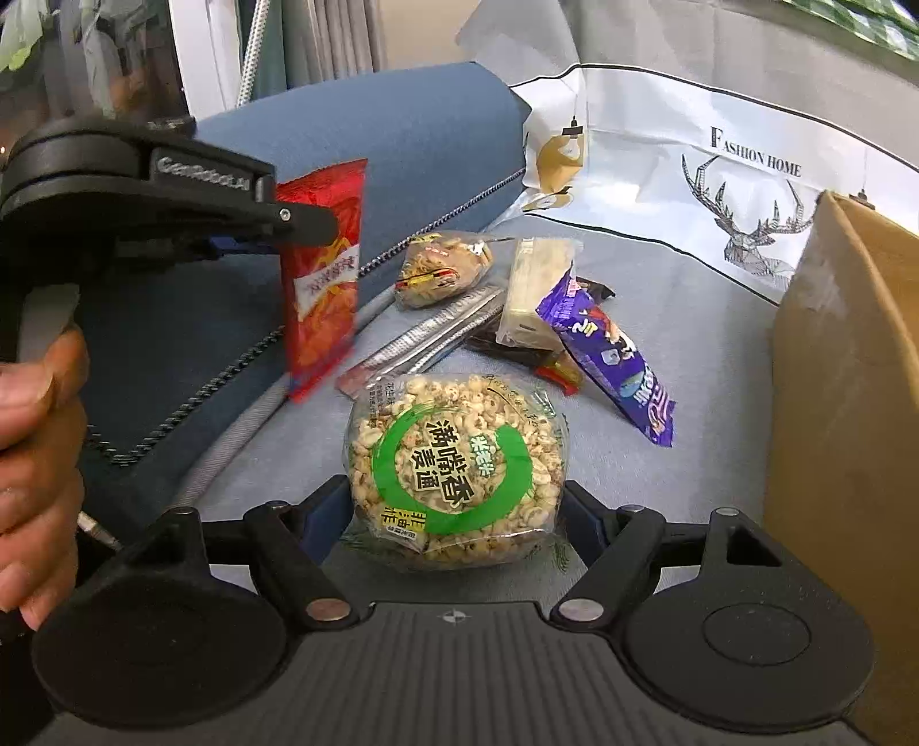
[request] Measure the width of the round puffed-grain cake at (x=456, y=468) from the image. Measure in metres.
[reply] 0.067 m.
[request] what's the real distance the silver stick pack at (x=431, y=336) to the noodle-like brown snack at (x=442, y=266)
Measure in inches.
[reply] 2.1 in.
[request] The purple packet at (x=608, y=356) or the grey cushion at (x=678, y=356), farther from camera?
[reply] The grey cushion.
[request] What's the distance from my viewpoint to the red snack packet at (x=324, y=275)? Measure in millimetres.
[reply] 197 mm.
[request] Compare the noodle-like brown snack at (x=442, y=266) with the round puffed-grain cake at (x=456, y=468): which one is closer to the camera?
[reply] The round puffed-grain cake.
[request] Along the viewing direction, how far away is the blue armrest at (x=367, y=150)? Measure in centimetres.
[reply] 26.4 cm.
